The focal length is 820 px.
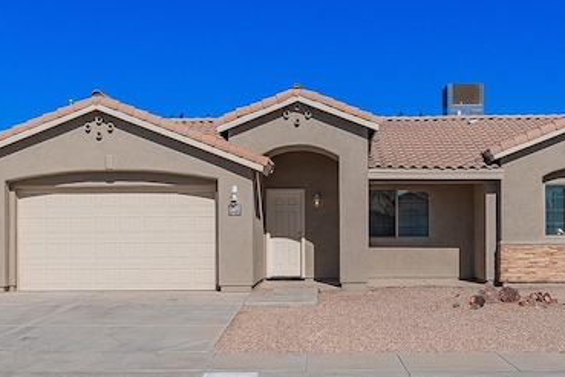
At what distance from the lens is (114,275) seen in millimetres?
17446

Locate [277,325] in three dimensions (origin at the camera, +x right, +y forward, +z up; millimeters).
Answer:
(-69, 13094, -2170)

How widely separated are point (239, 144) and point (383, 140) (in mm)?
4766

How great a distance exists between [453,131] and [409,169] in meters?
4.09

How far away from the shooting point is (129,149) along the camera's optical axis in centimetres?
1723

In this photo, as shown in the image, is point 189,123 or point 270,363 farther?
point 189,123

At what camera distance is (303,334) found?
1223 cm

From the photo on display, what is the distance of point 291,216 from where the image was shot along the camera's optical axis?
19.7 meters

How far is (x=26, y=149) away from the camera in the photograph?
17392 millimetres

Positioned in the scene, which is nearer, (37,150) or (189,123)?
(37,150)

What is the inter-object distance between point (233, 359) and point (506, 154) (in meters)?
10.3

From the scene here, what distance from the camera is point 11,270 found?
17.4 m

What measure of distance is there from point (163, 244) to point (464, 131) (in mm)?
9132

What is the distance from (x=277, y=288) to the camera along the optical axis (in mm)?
17932

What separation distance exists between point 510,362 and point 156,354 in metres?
4.52

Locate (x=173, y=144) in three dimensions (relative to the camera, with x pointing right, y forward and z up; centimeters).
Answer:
(-227, 1720, 92)

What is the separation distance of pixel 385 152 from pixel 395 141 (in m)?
1.29

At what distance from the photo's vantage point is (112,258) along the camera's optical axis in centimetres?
1748

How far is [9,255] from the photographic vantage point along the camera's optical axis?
57.0ft

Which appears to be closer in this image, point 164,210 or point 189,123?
point 164,210

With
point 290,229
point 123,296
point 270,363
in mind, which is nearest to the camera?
point 270,363

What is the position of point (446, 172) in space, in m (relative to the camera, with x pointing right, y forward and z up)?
(3.74, 18.52, 0.37)

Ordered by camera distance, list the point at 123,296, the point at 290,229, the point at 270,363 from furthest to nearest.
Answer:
1. the point at 290,229
2. the point at 123,296
3. the point at 270,363
